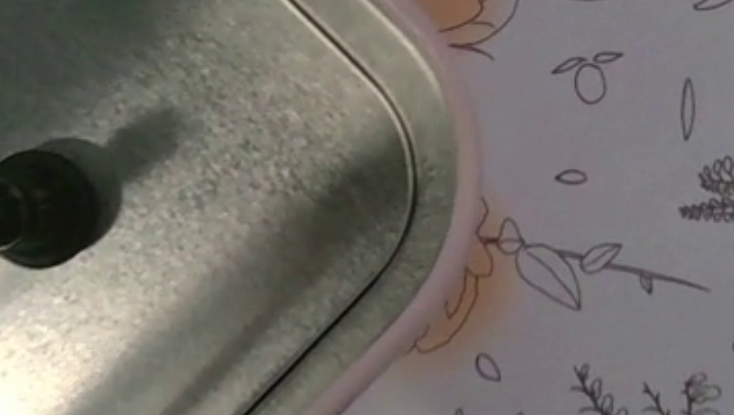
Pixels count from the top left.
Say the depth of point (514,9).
approx. 12.7 cm
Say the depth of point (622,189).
approx. 12.9 cm
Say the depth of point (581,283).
approx. 12.9 cm
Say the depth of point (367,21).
approx. 12.3 cm
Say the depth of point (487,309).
approx. 12.8 cm
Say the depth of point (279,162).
approx. 12.4 cm
